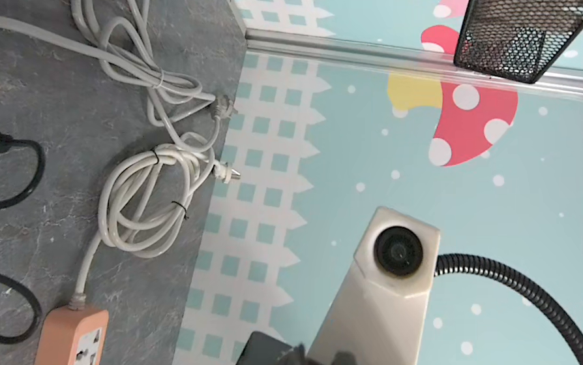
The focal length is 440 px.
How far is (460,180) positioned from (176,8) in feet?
1.718

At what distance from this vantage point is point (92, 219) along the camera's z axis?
1.436ft

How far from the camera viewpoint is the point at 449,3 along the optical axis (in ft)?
2.065

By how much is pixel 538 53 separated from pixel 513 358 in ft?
1.569

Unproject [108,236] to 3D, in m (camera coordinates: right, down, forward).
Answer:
(-0.174, 0.045, 0.438)

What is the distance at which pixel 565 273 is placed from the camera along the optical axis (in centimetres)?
68.6

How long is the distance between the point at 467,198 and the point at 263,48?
45.8 cm

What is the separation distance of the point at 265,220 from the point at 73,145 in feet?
1.422

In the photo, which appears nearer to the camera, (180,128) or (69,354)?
(69,354)

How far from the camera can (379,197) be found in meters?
0.762

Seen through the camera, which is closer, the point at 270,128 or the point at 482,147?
the point at 482,147

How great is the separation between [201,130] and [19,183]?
33.3 centimetres

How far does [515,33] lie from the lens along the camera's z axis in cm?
36.5

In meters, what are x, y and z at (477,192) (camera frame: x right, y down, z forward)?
(0.319, 0.014, 0.735)

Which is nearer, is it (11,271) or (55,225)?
(11,271)

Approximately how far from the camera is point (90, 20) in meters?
0.364

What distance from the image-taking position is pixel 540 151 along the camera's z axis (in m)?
0.732

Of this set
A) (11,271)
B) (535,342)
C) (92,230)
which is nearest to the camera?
(11,271)

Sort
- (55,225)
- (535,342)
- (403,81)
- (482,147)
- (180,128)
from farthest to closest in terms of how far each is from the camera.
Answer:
(403,81) → (482,147) → (535,342) → (180,128) → (55,225)

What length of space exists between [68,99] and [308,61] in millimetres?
540

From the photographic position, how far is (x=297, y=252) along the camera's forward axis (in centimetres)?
76.5

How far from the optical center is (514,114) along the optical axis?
75.2 cm

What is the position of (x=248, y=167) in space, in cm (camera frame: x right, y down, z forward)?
(-7.6, -3.0, 81.3)
